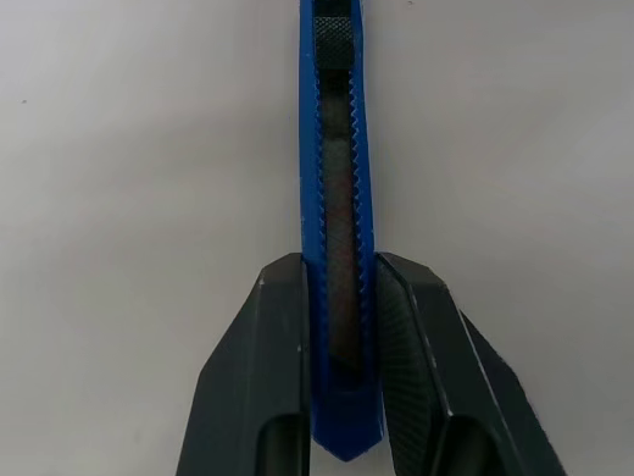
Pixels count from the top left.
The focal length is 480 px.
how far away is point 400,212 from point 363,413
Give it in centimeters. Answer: About 4.4 cm apart.
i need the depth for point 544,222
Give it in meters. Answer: Somewhere near 0.106 m.
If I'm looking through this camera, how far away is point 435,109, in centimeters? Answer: Estimated at 11.2 cm.
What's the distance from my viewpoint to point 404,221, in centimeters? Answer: 10.8 cm from the camera.
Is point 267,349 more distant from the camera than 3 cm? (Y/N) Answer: Y
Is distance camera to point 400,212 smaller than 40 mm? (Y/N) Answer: N
